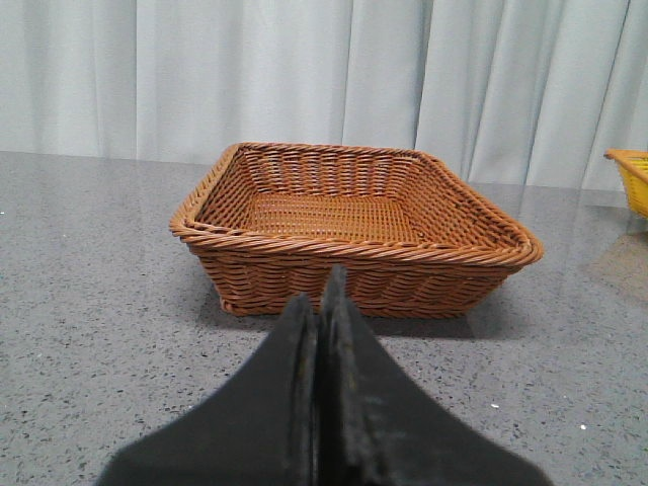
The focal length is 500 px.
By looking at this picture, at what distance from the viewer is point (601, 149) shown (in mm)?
803

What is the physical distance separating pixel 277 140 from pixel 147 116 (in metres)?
0.199

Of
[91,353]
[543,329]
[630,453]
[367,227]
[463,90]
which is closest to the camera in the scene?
[630,453]

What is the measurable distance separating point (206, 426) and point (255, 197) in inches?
20.42

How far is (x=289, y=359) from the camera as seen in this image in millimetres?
85

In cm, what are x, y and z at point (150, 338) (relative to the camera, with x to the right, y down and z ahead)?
(-10.7, 7.2, 30.6)

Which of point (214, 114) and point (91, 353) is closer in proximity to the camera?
point (91, 353)

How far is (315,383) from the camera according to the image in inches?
3.85

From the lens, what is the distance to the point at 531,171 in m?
0.809

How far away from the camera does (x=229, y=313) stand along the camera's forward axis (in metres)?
0.340

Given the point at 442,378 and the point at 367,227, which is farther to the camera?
the point at 367,227

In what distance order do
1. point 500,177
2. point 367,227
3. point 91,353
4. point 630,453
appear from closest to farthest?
point 630,453 → point 91,353 → point 367,227 → point 500,177

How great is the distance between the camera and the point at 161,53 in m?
0.725

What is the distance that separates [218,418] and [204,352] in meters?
0.241

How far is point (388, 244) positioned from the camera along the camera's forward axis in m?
0.301

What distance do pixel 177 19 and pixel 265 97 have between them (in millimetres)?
161

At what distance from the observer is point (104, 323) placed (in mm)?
320

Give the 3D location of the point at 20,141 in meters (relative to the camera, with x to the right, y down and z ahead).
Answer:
(-0.464, -0.121, 0.764)

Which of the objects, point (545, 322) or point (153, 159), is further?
point (153, 159)

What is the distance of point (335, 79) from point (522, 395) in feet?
1.856

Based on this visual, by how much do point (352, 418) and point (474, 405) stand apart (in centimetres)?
22.4

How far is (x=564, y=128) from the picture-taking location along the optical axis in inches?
30.98

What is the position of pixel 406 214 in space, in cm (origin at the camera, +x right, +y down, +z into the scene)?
(9.1, -0.7, 55.2)
